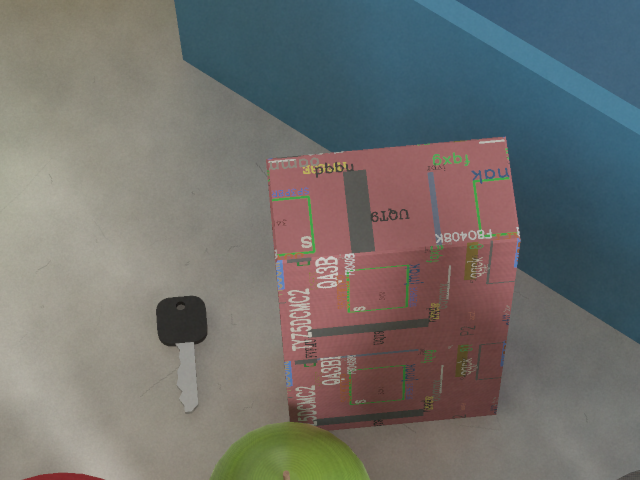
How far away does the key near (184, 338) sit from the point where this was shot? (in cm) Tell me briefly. Looks like 99.5 cm.
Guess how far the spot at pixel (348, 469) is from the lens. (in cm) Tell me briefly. Somewhere near 91.8 cm.
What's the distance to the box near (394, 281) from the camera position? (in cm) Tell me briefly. 84.5 cm from the camera.
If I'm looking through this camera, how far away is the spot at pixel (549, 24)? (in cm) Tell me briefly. Roughly 105.5 cm.
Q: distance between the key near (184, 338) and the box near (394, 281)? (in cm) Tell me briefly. I get 17.4 cm.
